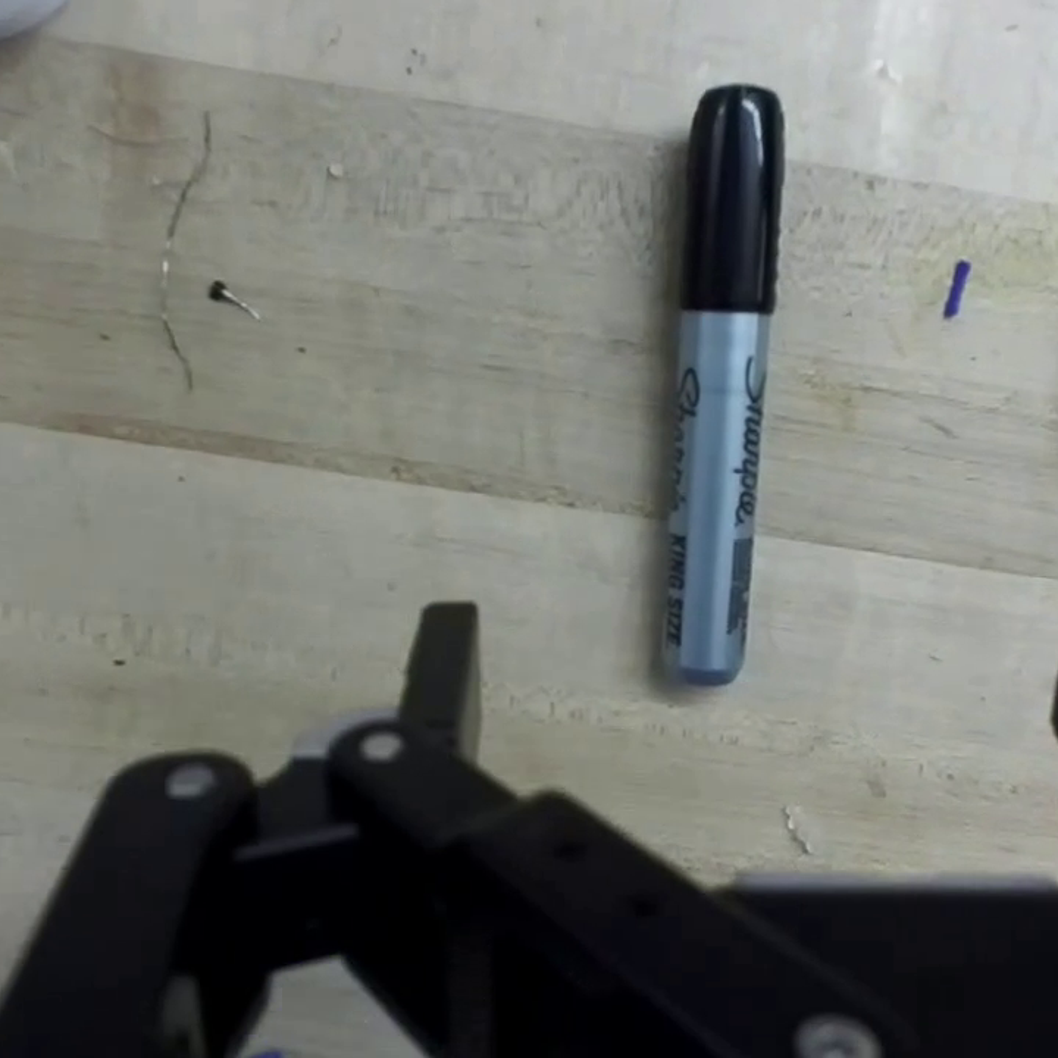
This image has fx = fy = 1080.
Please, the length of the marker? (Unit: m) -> 0.138 metres
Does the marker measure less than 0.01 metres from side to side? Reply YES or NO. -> NO
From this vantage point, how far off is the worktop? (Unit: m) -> 0.267 metres
